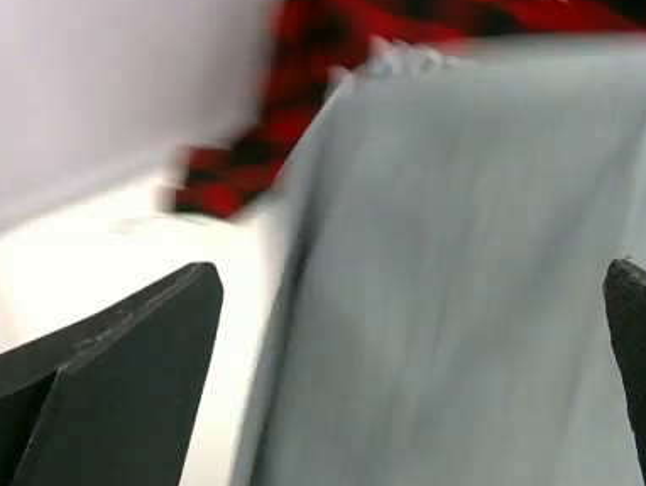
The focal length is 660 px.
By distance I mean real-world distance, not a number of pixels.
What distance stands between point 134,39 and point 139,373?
61.9cm

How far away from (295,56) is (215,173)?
0.172m

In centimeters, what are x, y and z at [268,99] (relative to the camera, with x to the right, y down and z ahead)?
(-6.4, -17.1, 78.6)

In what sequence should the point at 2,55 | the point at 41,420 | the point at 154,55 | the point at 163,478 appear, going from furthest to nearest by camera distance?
1. the point at 154,55
2. the point at 2,55
3. the point at 163,478
4. the point at 41,420

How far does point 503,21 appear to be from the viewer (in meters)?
0.544

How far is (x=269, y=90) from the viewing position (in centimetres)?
77.8

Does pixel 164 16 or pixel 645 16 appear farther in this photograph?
pixel 164 16

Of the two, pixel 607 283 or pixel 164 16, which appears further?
pixel 164 16

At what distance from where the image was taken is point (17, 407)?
82mm

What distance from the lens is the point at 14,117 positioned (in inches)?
26.43

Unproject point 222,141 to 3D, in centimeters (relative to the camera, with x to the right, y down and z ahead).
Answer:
(-12.3, -12.7, 83.1)

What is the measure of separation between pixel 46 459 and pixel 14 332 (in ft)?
2.054

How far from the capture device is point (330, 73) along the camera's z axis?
716mm

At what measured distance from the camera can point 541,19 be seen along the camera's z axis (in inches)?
20.34

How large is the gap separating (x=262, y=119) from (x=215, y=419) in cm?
35.7

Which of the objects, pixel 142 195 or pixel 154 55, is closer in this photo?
pixel 154 55

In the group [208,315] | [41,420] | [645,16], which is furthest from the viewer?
[645,16]

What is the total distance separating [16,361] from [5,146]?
0.664 m

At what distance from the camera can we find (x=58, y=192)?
767 millimetres

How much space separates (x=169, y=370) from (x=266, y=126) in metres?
0.695

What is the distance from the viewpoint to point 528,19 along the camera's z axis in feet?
1.724

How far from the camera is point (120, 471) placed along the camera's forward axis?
10.9 cm

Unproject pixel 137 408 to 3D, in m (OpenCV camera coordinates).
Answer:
(-0.030, 0.027, 0.114)
